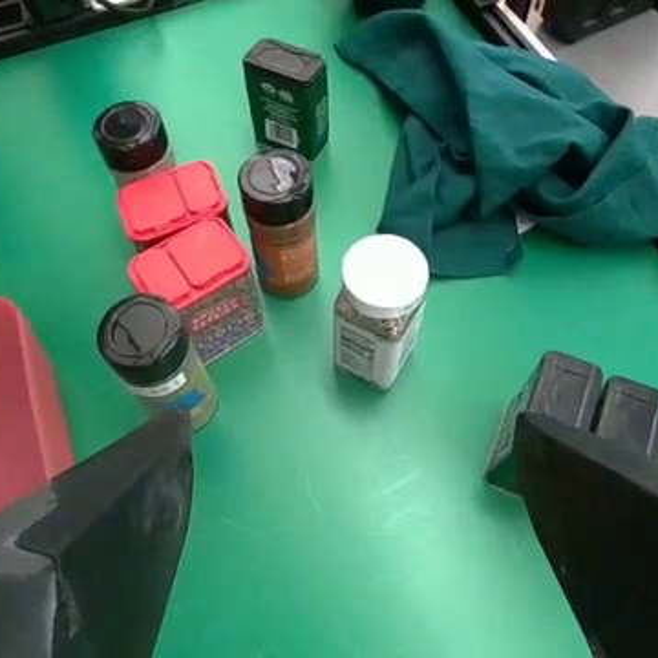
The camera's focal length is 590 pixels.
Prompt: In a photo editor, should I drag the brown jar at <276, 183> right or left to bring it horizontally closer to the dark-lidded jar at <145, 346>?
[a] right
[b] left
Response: [b]

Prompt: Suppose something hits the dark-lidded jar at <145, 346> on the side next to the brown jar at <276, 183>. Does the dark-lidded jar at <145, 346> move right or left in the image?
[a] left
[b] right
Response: [a]

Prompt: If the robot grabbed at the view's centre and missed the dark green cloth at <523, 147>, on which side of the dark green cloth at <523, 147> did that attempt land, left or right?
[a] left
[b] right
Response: [a]

